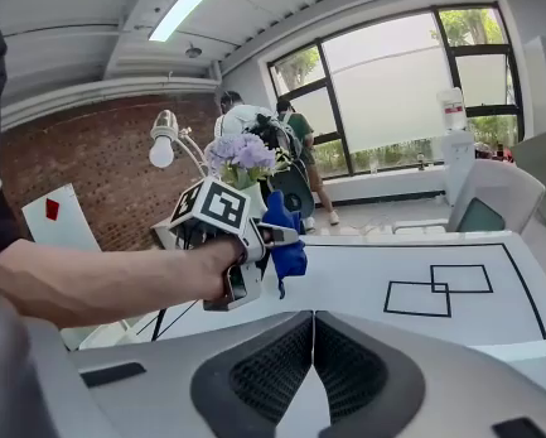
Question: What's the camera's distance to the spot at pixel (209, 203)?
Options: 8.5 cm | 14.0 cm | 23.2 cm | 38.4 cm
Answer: 23.2 cm

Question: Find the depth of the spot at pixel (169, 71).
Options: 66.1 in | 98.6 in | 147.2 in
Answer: 98.6 in

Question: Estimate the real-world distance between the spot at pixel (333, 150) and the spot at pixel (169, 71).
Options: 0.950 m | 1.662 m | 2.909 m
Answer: 2.909 m

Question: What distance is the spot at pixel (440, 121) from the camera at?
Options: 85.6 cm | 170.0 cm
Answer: 170.0 cm

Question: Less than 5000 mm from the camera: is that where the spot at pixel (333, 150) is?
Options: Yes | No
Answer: Yes

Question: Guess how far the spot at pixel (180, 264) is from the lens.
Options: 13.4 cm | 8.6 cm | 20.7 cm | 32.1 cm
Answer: 20.7 cm

